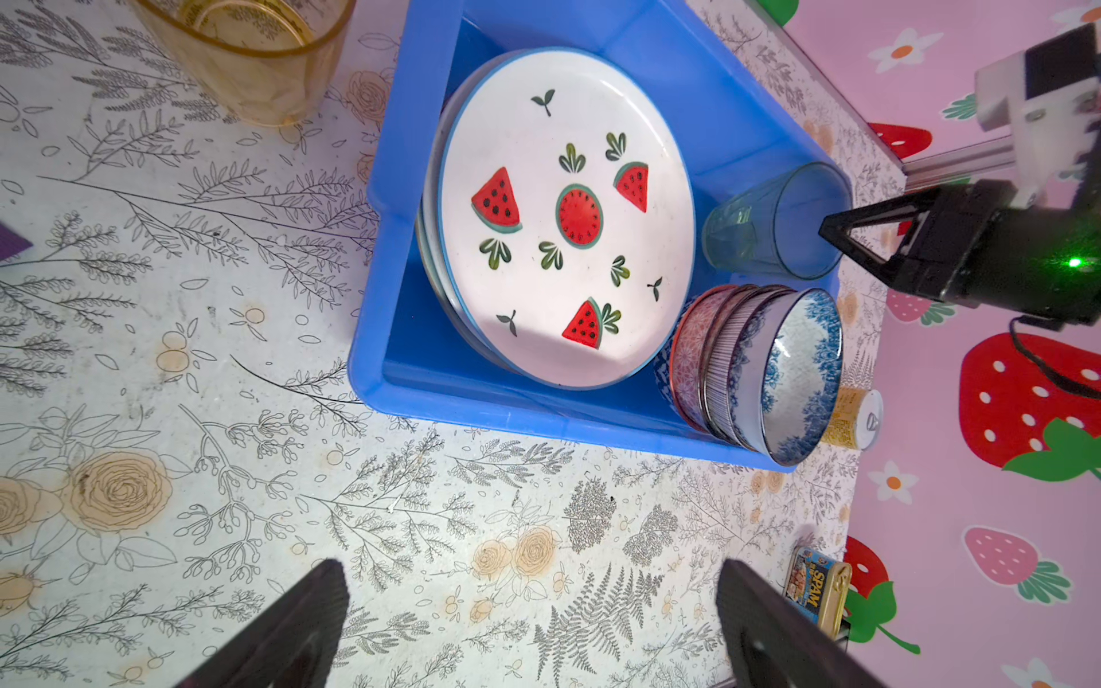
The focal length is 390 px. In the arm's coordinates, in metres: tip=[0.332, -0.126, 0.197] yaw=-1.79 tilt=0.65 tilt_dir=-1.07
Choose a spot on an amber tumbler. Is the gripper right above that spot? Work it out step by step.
Amber tumbler: pixel (284, 73)
Spot straight below the gripper: (390, 427)
Error right in the image: about -0.049 m
Error up in the image: about 0.153 m
Image right, in the arm's axes = (cos(yaw), sin(yaw)) = (cos(-1.79), sin(-1.79)) = (-0.217, -0.976)
Image up, in the arm's axes = (-sin(yaw), cos(yaw)) = (0.976, -0.217)
Move = error right * image right + error up * image up = -0.049 * (-0.217, -0.976) + 0.153 * (0.976, -0.217) = (0.160, 0.015) m
Target = tip + move = (0.332, -0.126) + (0.160, 0.015) = (0.492, -0.111) m
Distance to move = sqrt(0.160^2 + 0.015^2) = 0.161 m
Lined up (within 0.02 m)? 0.161 >= 0.02, so no
